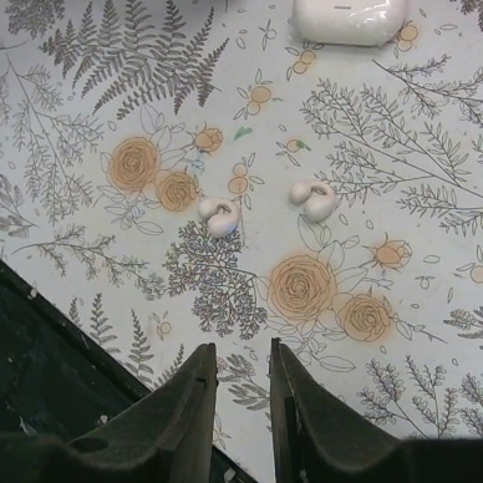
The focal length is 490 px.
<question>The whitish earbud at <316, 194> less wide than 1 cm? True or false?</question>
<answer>false</answer>
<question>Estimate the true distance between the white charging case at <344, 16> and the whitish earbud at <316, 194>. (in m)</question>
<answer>0.102 m</answer>
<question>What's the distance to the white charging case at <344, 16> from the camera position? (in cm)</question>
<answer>27.8 cm</answer>
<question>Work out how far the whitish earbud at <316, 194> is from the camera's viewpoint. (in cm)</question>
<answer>29.1 cm</answer>
